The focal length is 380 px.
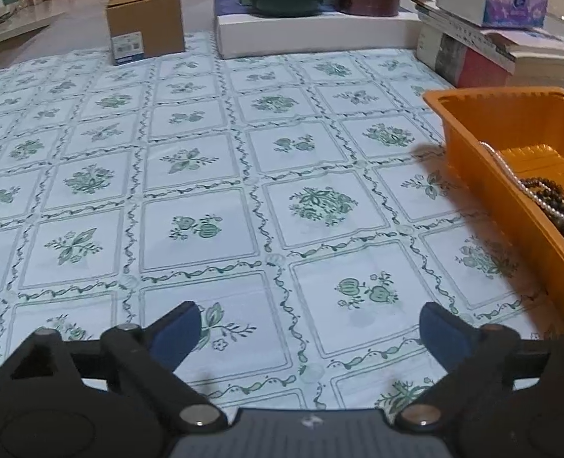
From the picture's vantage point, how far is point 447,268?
0.240 m

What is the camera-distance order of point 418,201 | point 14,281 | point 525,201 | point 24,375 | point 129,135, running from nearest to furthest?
point 24,375
point 525,201
point 14,281
point 418,201
point 129,135

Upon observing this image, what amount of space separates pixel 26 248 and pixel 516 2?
58.4cm

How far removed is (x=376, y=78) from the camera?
1.502 ft

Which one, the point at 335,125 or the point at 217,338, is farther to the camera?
the point at 335,125

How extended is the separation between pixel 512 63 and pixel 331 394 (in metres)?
0.389

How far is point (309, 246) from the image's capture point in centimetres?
25.9

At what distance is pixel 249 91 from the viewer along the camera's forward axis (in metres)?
0.432

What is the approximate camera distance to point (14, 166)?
0.331 metres

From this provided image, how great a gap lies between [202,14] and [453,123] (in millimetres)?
696

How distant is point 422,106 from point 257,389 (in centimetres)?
36.4

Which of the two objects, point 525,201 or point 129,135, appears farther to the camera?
point 129,135

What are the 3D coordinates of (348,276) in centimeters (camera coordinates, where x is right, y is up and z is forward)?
(4.2, -3.1, 24.0)

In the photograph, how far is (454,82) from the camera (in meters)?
0.459

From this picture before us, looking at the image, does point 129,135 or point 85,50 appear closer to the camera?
point 129,135

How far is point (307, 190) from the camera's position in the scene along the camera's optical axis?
30.1cm

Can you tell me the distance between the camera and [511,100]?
310 mm

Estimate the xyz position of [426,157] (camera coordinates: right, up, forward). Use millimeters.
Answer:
(135, 68, 334)

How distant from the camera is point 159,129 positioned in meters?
0.371

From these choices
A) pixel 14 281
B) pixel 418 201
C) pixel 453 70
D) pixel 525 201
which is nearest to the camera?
pixel 525 201

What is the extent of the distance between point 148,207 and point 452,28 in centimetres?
44.0

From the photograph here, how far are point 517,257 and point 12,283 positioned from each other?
0.376m

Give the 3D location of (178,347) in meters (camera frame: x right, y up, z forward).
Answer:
(-0.036, -0.041, 0.123)
